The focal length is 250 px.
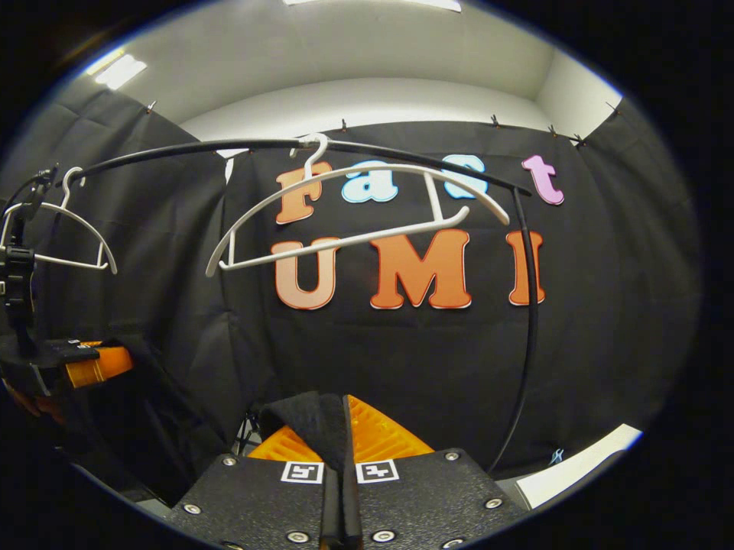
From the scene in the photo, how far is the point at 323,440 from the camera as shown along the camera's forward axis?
0.269 feet

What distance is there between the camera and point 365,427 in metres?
0.095

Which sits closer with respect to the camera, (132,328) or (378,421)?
(378,421)

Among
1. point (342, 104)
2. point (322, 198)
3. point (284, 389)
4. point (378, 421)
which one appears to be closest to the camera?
point (378, 421)

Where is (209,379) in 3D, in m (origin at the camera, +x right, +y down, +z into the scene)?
(-0.664, 0.516, 0.805)

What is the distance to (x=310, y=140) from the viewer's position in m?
0.297

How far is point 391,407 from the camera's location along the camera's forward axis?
754 mm

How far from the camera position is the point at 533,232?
79.5cm

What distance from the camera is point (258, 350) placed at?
3.163 feet

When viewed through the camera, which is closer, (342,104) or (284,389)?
(284,389)

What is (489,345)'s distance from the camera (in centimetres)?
72.6

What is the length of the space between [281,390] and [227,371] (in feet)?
0.899

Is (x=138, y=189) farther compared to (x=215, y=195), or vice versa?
(x=215, y=195)

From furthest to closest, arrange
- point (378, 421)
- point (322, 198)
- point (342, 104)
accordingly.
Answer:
point (342, 104)
point (322, 198)
point (378, 421)

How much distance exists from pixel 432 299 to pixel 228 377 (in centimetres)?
94.7

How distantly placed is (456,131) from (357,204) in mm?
684

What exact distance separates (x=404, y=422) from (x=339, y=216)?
0.966m

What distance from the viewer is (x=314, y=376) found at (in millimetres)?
857

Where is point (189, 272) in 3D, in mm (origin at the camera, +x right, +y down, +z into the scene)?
(-795, -19, 895)

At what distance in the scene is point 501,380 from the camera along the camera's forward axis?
68.3 centimetres

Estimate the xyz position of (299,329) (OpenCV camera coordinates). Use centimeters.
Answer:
(-26.3, 24.6, 91.7)

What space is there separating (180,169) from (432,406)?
5.261 ft

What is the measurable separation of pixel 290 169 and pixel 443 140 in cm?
78.6
